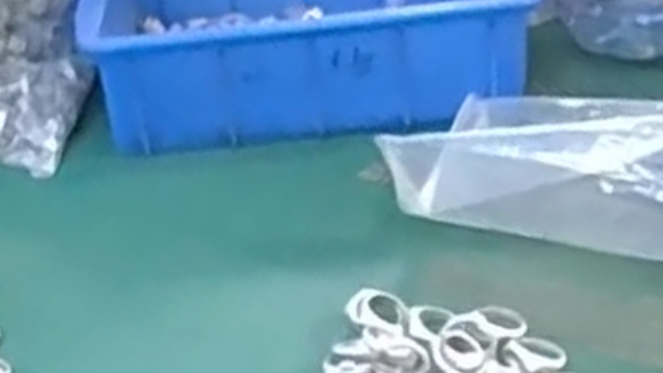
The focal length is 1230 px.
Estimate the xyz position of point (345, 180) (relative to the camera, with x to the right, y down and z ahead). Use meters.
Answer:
(0.007, -0.003, 0.623)

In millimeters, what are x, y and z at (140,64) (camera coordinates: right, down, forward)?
(-98, -62, 627)

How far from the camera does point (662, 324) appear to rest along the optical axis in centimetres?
50.8

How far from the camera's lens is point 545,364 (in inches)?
18.97

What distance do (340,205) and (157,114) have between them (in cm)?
11.4

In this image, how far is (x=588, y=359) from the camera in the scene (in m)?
0.494

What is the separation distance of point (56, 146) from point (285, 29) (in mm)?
142

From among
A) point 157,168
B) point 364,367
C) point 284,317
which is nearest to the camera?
point 364,367

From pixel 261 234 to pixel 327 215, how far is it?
3.3 cm

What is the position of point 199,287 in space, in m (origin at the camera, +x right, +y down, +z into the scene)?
(-0.061, 0.046, 0.564)

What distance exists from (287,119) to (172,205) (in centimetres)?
7.8

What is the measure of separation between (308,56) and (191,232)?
111mm

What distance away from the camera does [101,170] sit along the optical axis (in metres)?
0.655

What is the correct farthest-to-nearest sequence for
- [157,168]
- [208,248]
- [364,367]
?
[157,168] → [208,248] → [364,367]

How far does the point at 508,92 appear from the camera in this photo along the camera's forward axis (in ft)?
2.140

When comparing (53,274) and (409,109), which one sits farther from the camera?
(409,109)

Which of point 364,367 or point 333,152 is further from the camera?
point 333,152

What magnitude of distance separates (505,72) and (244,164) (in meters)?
0.146

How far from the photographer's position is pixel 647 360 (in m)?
0.492

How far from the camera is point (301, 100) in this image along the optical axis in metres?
0.645

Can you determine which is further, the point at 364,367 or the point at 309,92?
the point at 309,92

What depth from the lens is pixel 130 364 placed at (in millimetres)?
515

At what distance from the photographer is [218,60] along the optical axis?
0.630m
